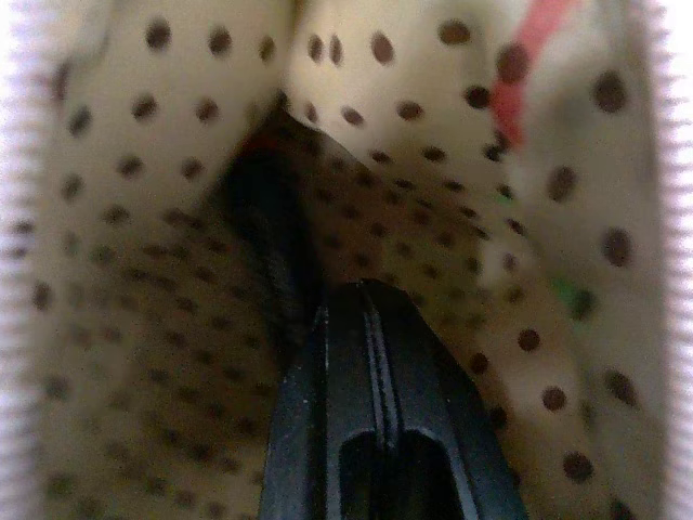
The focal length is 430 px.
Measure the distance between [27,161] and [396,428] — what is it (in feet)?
0.193

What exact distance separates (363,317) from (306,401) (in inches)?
0.73

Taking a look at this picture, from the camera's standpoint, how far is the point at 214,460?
0.088 metres

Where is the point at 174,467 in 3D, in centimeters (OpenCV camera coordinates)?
(-3.1, 4.0, 8.0)

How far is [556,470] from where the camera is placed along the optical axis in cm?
6.9

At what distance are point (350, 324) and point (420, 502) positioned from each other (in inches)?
1.10

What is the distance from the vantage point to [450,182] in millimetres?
84

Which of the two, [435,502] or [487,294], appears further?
[487,294]

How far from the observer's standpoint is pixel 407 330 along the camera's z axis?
0.235ft

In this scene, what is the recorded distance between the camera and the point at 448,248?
10.4 centimetres

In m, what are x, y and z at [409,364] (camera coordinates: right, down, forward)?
(0.011, 0.016, 0.066)

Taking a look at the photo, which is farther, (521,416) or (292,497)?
(521,416)

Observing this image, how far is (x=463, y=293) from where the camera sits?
0.103 meters

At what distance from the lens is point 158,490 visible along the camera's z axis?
7.4cm

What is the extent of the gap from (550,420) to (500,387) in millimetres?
12

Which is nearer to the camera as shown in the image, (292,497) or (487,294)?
(292,497)

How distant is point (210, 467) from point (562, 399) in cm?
6.8

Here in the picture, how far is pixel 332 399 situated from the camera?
0.061 meters

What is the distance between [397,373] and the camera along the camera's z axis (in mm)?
65

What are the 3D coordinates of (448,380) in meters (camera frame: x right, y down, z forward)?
(0.017, 0.019, 0.065)

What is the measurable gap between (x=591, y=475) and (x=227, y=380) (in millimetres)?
74
